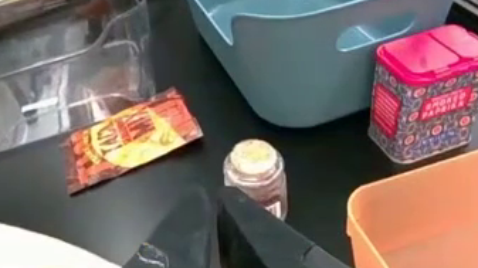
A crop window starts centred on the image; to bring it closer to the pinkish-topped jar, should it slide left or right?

right

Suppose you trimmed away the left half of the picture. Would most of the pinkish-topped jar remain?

yes

